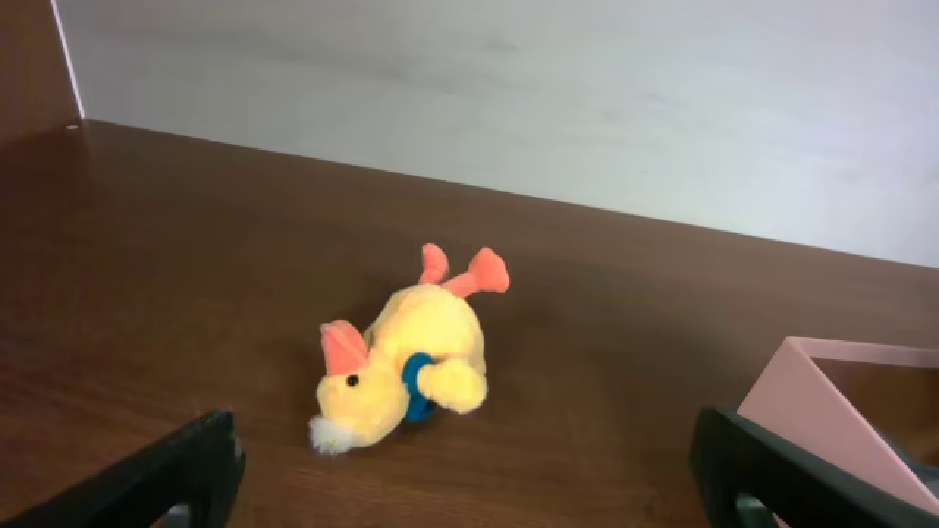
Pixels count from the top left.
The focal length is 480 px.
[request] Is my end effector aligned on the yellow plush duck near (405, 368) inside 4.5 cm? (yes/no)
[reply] No
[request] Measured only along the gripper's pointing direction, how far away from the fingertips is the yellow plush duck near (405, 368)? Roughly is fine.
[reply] 14 cm more.
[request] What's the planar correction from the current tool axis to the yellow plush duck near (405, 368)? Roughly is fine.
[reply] Go 4 cm left and 10 cm down.
